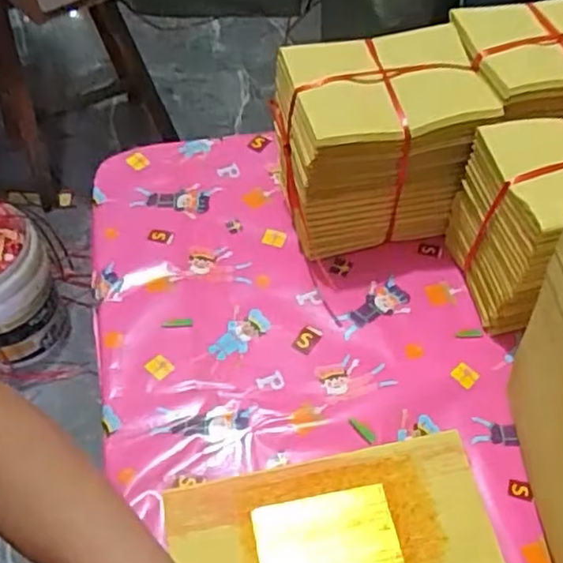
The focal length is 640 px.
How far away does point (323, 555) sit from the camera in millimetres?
435

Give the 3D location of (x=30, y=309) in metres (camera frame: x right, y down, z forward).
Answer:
(-0.496, 0.069, 1.345)

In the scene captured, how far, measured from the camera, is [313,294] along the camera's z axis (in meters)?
0.582

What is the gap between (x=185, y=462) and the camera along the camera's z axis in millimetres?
489

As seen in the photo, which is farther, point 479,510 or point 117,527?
point 479,510

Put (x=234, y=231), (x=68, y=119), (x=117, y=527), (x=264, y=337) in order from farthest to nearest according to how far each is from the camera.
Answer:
(x=68, y=119) > (x=234, y=231) > (x=264, y=337) > (x=117, y=527)

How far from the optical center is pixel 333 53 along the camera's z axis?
584 millimetres

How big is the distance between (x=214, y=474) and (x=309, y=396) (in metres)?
0.100

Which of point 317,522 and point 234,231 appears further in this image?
point 234,231

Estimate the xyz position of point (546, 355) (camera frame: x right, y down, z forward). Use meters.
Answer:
(0.182, 0.052, 0.414)

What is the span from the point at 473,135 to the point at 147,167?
0.336 m

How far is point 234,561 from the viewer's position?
1.433 ft

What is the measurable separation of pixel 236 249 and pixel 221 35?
1676 millimetres

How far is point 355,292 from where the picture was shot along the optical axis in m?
0.582

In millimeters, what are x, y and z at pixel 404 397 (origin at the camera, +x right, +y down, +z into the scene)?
(104, 99, 517)

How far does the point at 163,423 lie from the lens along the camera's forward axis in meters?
0.513

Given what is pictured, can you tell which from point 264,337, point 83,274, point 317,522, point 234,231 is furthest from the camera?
point 83,274

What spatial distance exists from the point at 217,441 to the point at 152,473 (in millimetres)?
54

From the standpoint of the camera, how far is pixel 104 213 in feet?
2.126

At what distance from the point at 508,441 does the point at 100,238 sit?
0.415m

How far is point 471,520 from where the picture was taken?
17.49 inches

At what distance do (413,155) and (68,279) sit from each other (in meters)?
1.208

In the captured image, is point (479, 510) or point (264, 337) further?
point (264, 337)
